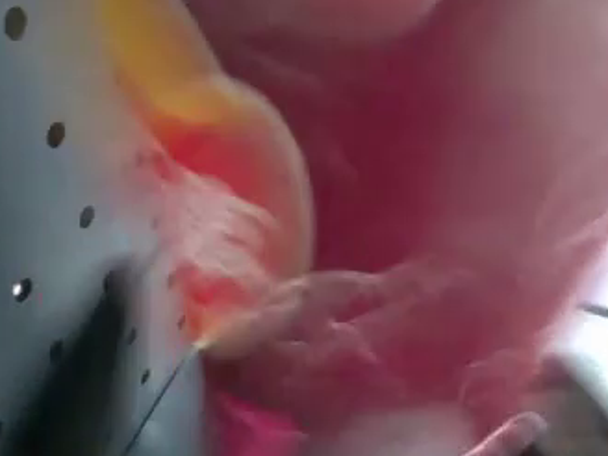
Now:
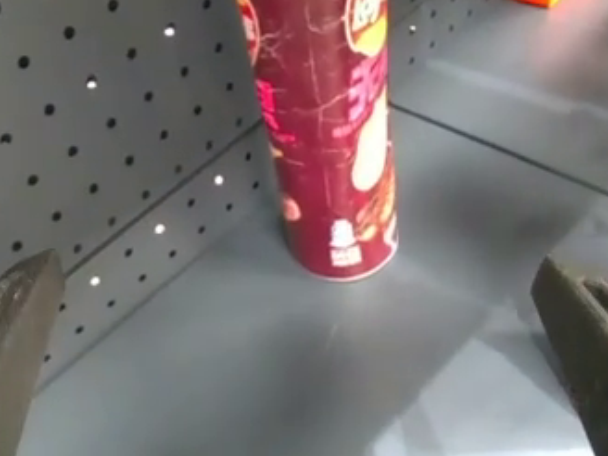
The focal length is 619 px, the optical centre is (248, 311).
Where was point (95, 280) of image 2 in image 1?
out of view
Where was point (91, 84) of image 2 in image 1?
out of view
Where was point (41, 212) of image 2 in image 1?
out of view
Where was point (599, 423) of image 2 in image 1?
on the gripper
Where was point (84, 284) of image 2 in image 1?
out of view
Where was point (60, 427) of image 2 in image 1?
out of view
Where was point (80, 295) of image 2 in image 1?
out of view
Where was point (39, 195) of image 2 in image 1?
out of view
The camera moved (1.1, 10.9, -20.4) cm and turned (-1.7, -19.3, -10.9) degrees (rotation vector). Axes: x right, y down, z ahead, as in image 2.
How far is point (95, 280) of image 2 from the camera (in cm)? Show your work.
In image 1: out of view, so can't triangulate
Estimated depth ≈ 35.3 cm
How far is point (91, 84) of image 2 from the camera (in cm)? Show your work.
In image 1: out of view, so can't triangulate
Estimated depth ≈ 30.0 cm
